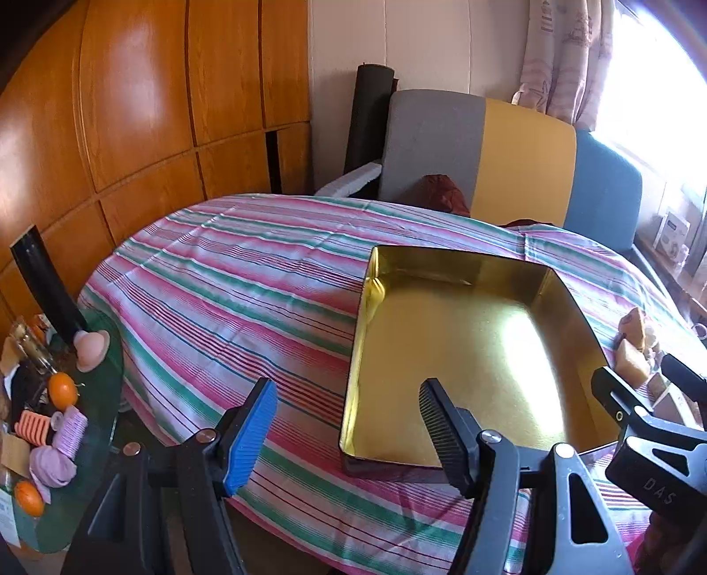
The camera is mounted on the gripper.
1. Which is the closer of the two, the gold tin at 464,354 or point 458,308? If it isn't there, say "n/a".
the gold tin at 464,354
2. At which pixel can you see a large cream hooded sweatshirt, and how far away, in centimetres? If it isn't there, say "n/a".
n/a
